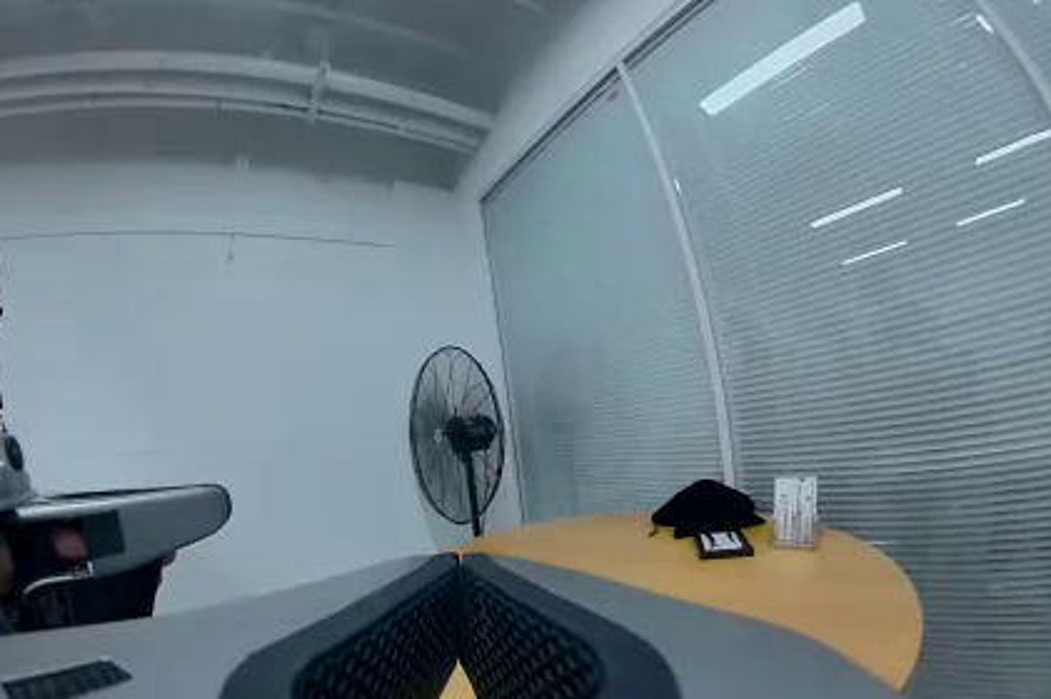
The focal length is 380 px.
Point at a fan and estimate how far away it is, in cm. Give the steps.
Position in the image: (455, 420)
Edge pixels: (456, 348), (456, 523)
Span in pixels = 523 - 348 = 175 px
Physical span: about 82.2 cm
Depth = focal length * physical span / span in pixels = 380 * 82.2 / 175 = 178.5 cm
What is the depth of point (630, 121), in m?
1.299
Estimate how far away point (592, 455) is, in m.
1.503
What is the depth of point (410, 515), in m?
1.806
